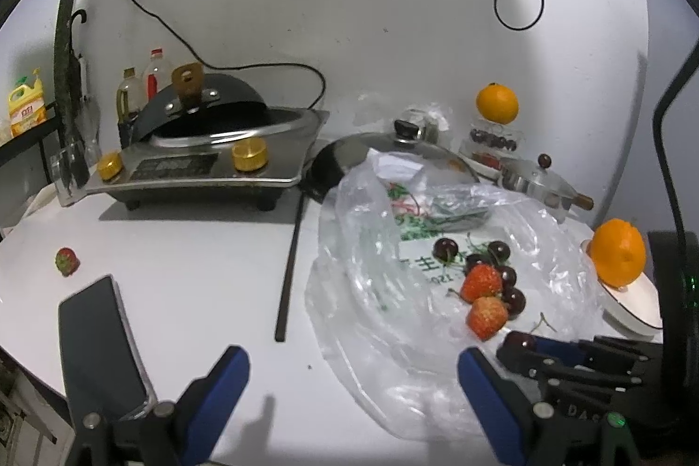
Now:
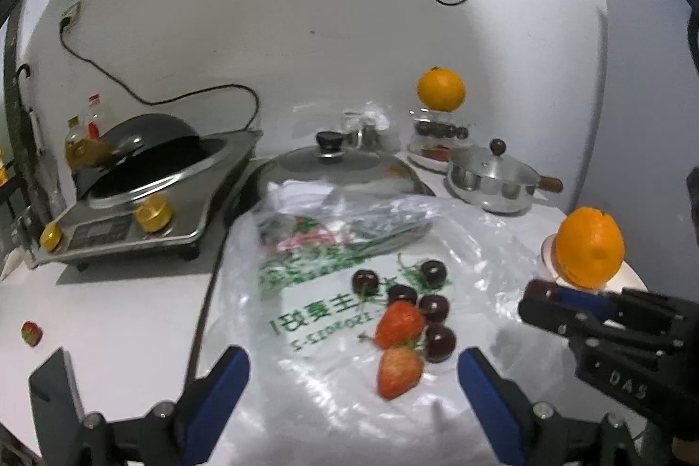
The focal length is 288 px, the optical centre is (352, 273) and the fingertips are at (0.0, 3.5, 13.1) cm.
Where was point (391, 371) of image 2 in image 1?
[485, 314]
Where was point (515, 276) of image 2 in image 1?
[565, 261]
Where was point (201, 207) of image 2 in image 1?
[297, 158]
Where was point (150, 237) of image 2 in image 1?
[241, 176]
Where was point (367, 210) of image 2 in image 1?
[449, 189]
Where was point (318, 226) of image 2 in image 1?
[406, 196]
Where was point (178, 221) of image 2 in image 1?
[273, 166]
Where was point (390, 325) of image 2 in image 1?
[477, 282]
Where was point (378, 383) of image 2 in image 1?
[470, 327]
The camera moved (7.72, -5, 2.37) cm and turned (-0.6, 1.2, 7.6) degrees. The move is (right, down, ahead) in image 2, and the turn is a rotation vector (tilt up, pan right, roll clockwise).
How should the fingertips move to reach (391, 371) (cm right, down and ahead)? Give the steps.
In image 1: (485, 314)
Lens distortion: too large to triangulate
Depth ≈ 18.6 cm
Right of the camera ≈ 2.6 cm
Down from the camera ≈ 6.6 cm
From the fingertips = (right, down, depth) − fingertips = (2.6, 6.6, 18.6) − (0.0, 3.5, 13.1) = (2.6, 3.1, 5.5) cm
Between the fingers? no
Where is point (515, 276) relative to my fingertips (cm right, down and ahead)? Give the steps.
In image 1: (565, 261)
Lens distortion: too large to triangulate
Depth ≈ 23.6 cm
Right of the camera ≈ 15.2 cm
Down from the camera ≈ 0.2 cm
From the fingertips = (right, down, depth) − fingertips = (15.2, 0.2, 23.6) − (0.0, 3.5, 13.1) = (15.2, -3.3, 10.5) cm
Between the fingers? no
